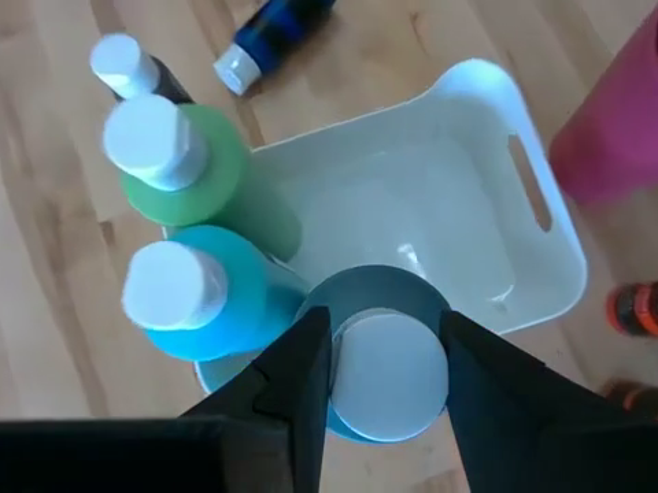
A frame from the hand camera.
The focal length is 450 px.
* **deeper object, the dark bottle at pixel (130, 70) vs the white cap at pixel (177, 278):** dark bottle
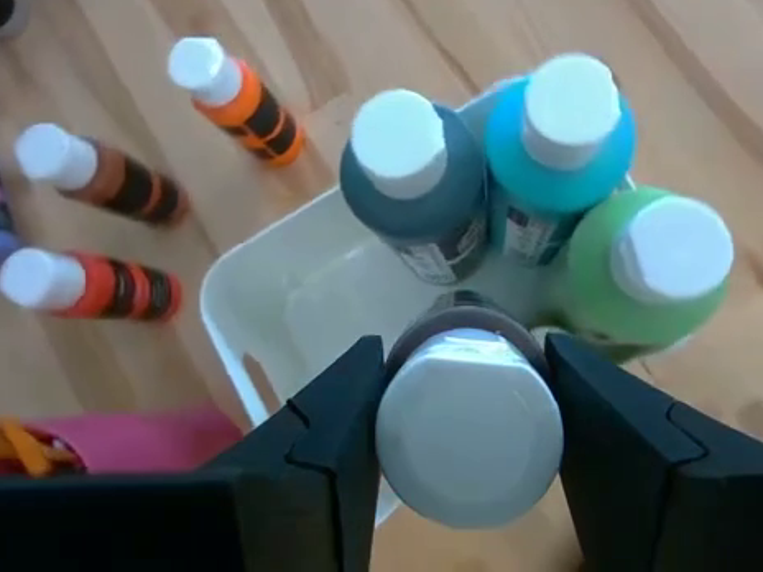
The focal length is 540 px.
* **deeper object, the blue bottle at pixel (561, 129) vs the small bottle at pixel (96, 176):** small bottle
